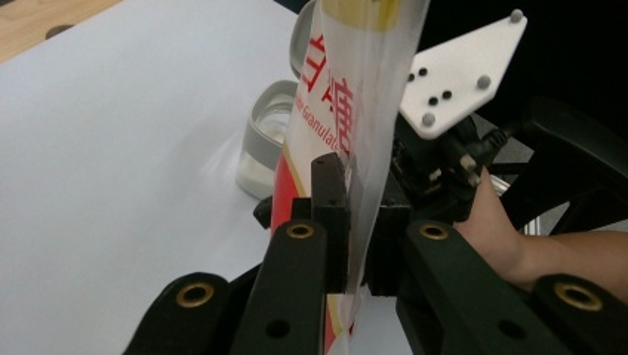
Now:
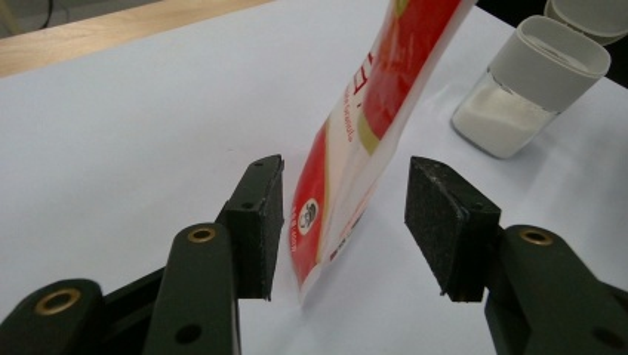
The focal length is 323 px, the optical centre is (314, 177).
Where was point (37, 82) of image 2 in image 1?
out of view
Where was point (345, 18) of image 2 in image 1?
[120, 61]
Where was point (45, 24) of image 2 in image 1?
out of view
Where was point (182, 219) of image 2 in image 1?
out of view
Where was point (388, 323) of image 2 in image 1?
out of view
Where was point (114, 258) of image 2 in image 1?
out of view
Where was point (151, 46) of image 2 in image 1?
out of view
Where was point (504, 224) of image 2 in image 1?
hidden
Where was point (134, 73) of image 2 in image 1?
out of view
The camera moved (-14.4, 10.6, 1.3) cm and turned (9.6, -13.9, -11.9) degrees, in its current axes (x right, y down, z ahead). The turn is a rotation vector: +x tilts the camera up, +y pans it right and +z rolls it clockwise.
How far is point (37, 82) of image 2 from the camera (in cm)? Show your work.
Match in image 1: out of view, so can't triangulate
Estimated depth: about 25.4 cm
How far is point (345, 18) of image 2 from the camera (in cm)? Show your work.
Match in image 1: (120, 61)
Lens distortion: small
Without the rotation = (120, 61) rotated by (-9.6, 13.9, 11.9) degrees = (239, 102)
Shift in x = 239 - 345 = -106 px
Pixels from centre = 239 - 314 = -75 px
Depth = (focal length * move right - pixels from centre * move ahead) / shift = (323 * (-14.4) - (-75) * 1.3) / (-106) = (-4651.2 - (-97.5)) / (-106) = -4553.7 / (-106) = 43.0 cm
